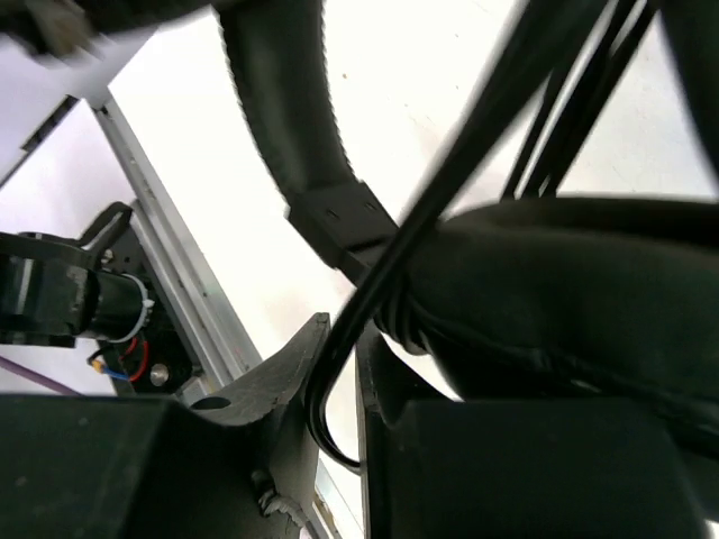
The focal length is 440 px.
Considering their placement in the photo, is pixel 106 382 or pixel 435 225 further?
pixel 106 382

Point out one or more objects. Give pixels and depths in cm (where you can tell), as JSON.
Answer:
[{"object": "cable", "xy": [376, 292]}, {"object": "earcup", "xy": [562, 281], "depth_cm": 7.6}, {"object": "headband", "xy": [275, 101], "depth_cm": 13.1}]

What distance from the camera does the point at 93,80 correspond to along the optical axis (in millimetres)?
543

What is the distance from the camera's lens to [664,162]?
282 millimetres

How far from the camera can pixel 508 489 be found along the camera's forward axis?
3.1cm

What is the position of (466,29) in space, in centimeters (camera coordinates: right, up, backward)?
(8.7, 20.2, -35.7)

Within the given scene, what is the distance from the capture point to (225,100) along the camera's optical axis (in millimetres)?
448

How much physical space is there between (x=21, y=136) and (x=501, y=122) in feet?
2.207

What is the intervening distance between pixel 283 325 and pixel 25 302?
182mm

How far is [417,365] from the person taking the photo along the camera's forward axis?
1.034ft

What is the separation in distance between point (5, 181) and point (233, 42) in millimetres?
630

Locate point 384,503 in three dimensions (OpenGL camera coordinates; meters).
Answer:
(0.003, -0.032, -0.061)

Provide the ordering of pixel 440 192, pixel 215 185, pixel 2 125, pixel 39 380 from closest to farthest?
1. pixel 440 192
2. pixel 39 380
3. pixel 215 185
4. pixel 2 125

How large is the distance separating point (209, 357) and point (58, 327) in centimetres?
11.9

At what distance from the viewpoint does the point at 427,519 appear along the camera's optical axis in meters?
0.033

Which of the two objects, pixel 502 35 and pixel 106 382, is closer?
pixel 502 35

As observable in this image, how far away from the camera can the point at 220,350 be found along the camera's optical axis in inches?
15.72

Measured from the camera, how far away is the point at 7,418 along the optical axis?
0.109 ft
